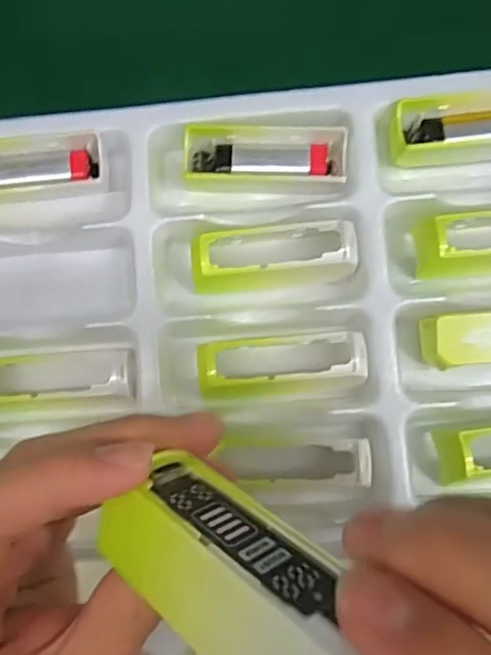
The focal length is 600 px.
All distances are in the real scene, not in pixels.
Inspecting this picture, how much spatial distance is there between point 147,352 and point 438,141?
0.18 metres

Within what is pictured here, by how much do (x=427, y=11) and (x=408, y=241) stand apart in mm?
795

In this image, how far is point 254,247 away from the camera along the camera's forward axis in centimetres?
31.0

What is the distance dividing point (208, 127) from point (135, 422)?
19.4 cm

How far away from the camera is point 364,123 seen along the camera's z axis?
12.00 inches

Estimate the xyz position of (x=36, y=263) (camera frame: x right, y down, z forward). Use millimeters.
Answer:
(-110, -34, 311)

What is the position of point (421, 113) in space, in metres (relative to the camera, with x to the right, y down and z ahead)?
(0.086, -0.106, 0.310)

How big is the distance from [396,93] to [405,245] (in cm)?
7.5

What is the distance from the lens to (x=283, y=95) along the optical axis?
1.022 feet

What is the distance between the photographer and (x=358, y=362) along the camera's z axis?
283mm

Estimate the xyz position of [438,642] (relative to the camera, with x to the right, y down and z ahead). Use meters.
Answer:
(0.030, 0.049, 0.094)

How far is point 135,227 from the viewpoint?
0.976 ft

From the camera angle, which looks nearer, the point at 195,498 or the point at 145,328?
the point at 195,498

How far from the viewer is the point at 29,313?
31.5 centimetres

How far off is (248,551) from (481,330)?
0.20 m

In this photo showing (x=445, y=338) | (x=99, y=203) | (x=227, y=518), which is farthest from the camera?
(x=99, y=203)

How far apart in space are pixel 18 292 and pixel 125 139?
0.10m

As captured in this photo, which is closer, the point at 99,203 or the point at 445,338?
the point at 445,338

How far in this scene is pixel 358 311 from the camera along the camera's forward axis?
0.29 m

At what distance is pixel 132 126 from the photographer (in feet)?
0.99

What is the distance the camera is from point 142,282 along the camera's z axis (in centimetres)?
29.6

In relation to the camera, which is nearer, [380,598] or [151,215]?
[380,598]

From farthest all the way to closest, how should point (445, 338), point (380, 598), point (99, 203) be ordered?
point (99, 203) > point (445, 338) > point (380, 598)
